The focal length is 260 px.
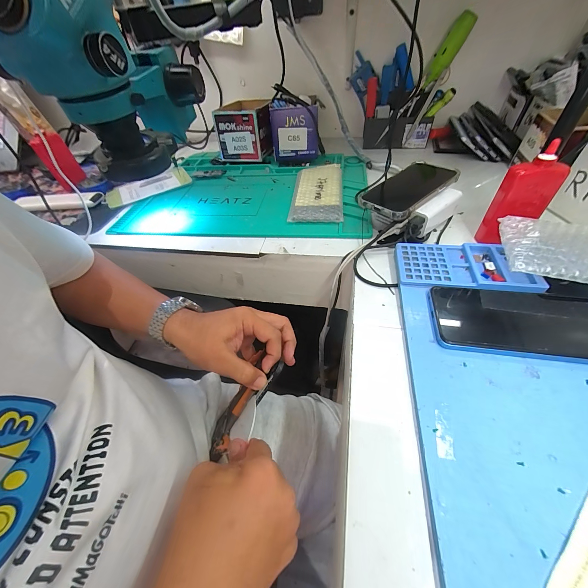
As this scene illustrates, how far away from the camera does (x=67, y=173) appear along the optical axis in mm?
568

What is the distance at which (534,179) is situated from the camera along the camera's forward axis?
0.959ft

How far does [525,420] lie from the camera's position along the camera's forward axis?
0.21m

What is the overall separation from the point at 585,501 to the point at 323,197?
1.400ft

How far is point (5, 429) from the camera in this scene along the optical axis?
172mm

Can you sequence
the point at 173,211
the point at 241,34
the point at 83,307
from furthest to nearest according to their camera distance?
the point at 241,34, the point at 173,211, the point at 83,307

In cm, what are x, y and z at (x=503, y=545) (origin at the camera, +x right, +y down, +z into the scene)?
(13.1, 15.7, 16.1)

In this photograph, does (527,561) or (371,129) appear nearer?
(527,561)

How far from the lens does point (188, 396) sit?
0.38 meters

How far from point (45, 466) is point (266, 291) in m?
0.32

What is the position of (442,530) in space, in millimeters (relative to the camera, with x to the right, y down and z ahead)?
(96, 153, 167)

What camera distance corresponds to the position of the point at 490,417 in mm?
210

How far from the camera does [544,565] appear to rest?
6.06 inches

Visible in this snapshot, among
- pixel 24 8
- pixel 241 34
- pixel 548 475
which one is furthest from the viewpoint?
pixel 241 34

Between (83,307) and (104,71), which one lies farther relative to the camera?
(83,307)

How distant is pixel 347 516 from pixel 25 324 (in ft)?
0.91

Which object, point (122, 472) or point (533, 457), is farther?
point (122, 472)

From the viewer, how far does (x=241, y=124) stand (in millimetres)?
534

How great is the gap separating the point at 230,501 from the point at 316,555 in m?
0.80

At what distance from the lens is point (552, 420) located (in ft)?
0.68

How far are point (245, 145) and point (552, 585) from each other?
27.02 inches

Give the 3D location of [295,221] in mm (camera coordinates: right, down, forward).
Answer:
(3, -118, 417)

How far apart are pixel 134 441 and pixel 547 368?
0.38 metres
